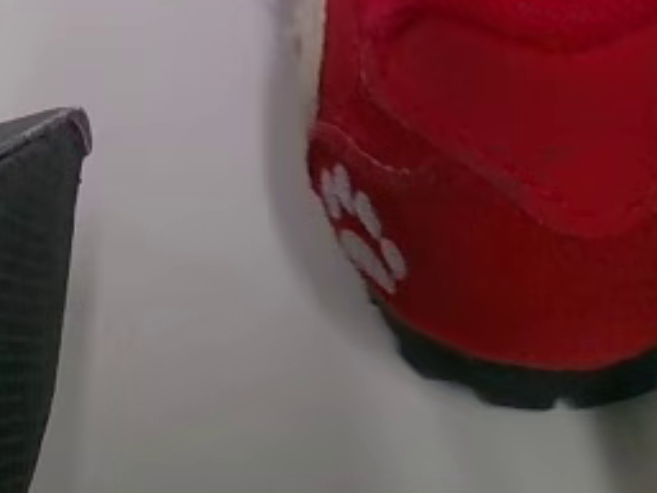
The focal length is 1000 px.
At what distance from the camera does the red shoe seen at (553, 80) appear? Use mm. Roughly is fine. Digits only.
87
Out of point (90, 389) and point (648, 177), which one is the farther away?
point (90, 389)
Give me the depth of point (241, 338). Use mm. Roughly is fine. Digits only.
128
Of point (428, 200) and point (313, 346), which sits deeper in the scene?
point (313, 346)
